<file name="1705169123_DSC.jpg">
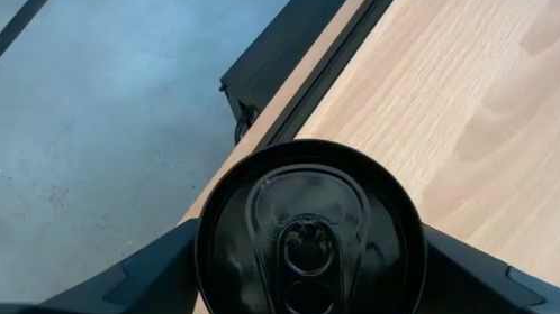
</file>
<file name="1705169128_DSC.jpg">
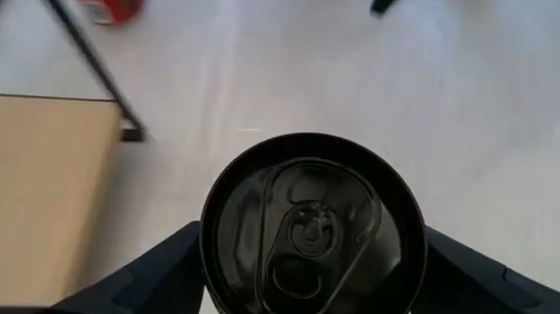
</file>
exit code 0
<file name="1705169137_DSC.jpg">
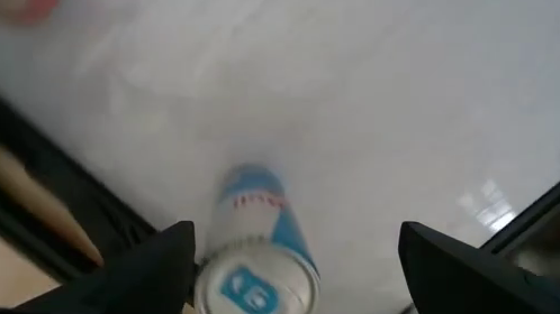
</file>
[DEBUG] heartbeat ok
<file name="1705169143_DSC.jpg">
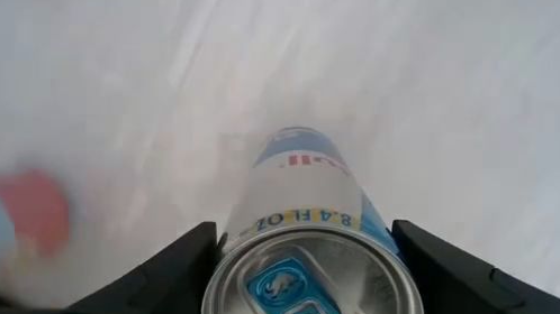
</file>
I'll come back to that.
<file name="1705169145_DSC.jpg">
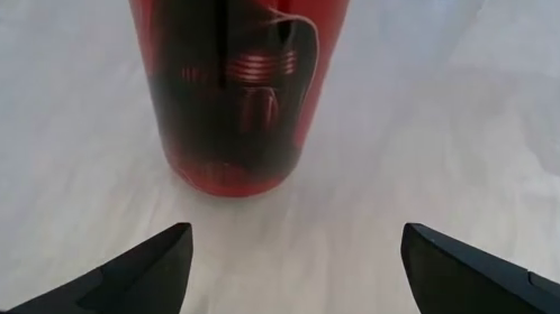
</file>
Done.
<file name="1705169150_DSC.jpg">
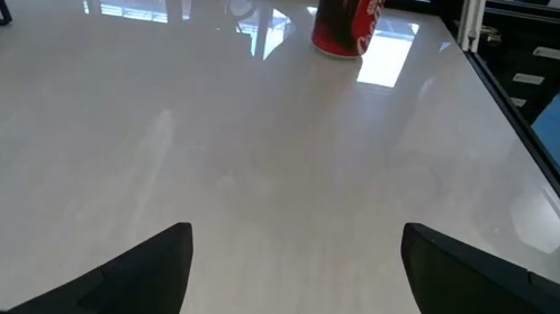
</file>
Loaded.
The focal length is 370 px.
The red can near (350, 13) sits 38.7 centimetres from the camera.
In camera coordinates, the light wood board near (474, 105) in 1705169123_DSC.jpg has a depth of 26.4 centimetres.
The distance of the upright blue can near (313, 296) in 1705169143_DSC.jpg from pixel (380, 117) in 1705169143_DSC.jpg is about 16.8 centimetres.
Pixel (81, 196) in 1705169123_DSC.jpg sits 114.7 centimetres from the camera.
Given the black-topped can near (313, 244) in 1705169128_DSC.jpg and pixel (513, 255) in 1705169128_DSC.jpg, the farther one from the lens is pixel (513, 255) in 1705169128_DSC.jpg.
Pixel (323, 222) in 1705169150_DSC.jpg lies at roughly 24.3 centimetres from the camera.
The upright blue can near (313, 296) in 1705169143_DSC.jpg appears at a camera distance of 7.8 centimetres.
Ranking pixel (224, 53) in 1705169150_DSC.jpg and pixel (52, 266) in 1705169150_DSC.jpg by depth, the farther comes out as pixel (224, 53) in 1705169150_DSC.jpg.
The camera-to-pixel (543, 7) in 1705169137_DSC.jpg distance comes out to 26.6 centimetres.
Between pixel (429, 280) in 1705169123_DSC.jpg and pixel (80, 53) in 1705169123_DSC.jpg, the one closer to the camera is pixel (429, 280) in 1705169123_DSC.jpg.
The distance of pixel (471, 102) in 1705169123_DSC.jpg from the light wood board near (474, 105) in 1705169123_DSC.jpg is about 0.3 centimetres.
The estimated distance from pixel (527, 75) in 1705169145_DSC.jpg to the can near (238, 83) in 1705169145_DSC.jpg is 21.3 centimetres.
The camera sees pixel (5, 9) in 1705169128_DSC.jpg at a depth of 36.8 centimetres.
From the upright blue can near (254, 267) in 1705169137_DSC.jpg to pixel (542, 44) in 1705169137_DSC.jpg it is 26.1 centimetres.
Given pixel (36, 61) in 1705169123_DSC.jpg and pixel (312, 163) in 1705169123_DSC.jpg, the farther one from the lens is pixel (36, 61) in 1705169123_DSC.jpg.
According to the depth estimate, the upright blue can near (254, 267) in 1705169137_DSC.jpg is 14.7 centimetres from the camera.
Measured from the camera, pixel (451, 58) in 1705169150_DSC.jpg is 47.2 centimetres away.
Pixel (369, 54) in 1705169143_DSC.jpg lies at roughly 22.3 centimetres from the camera.
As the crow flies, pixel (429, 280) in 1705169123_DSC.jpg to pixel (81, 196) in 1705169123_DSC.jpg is 127.1 centimetres.
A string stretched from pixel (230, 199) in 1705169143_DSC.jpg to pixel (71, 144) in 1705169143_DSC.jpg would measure 11.2 centimetres.
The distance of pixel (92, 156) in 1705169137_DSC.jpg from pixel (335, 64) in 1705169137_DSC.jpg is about 18.5 centimetres.
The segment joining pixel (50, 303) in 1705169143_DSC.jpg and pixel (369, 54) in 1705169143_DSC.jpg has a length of 27.8 centimetres.
